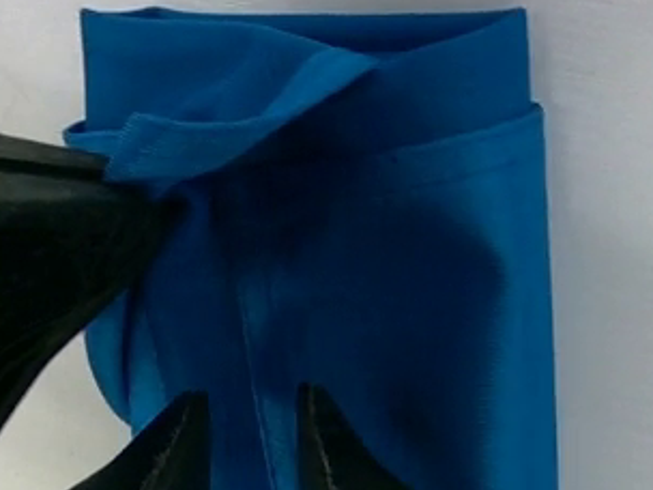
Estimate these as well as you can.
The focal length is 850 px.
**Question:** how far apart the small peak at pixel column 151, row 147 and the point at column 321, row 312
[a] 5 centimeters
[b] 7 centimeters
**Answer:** a

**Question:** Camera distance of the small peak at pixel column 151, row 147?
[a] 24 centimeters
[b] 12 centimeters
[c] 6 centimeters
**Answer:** b

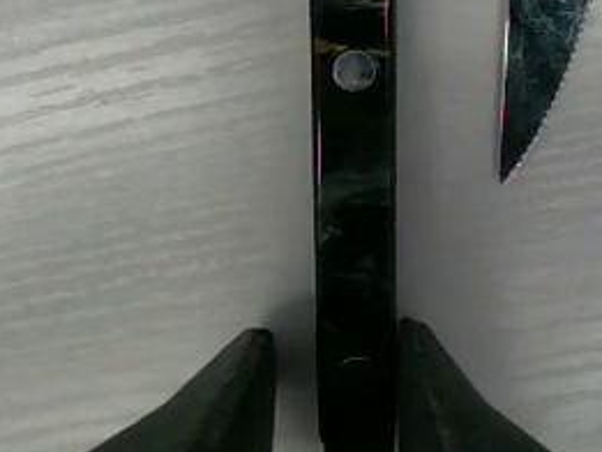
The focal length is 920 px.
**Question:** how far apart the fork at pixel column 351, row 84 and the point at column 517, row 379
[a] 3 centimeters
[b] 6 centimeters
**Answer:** b

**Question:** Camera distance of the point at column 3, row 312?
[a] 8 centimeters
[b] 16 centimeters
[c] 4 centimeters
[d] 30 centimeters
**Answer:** b

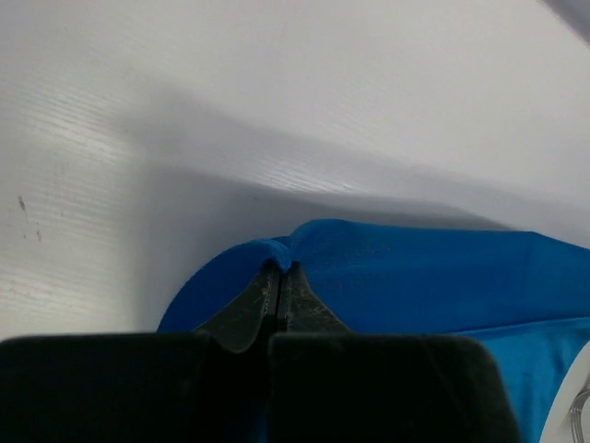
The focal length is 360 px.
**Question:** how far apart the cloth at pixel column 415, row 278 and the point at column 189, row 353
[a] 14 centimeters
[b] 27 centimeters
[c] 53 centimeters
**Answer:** b

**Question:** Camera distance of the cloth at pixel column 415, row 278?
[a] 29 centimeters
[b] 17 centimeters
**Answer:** a

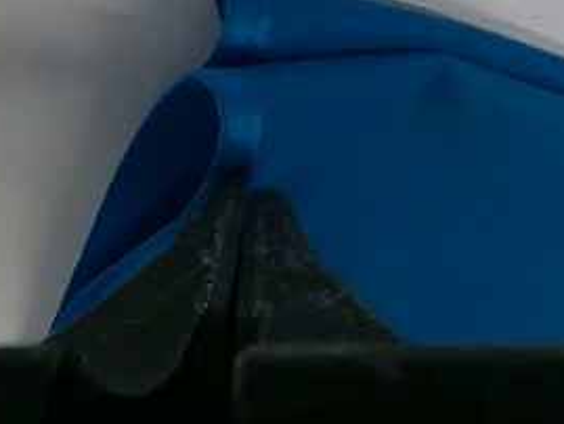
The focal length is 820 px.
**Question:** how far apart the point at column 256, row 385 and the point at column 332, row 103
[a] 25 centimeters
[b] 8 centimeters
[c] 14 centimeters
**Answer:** c

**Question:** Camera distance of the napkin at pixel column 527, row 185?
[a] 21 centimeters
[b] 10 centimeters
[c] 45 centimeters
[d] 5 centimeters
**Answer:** a

